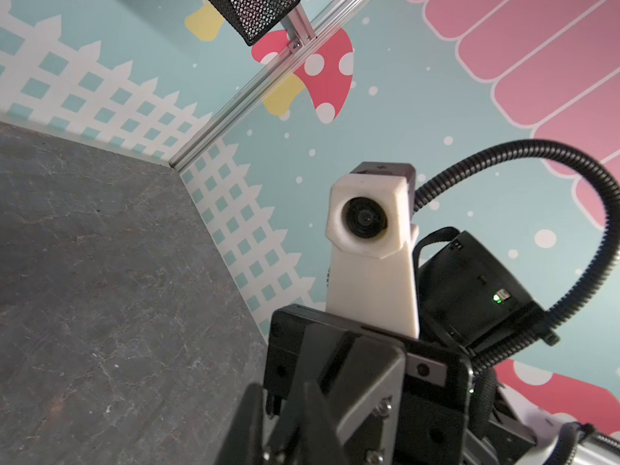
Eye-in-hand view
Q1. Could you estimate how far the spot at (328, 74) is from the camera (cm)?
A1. 69.9 cm

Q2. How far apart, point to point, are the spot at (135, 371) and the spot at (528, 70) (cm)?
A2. 77.9 cm

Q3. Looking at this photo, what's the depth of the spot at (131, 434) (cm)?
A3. 34.5 cm

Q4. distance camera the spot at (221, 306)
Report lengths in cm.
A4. 62.0 cm

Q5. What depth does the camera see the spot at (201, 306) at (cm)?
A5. 56.7 cm

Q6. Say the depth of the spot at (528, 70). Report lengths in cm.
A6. 59.2 cm

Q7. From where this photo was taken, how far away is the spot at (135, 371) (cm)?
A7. 38.9 cm

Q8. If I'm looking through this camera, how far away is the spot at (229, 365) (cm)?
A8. 54.8 cm

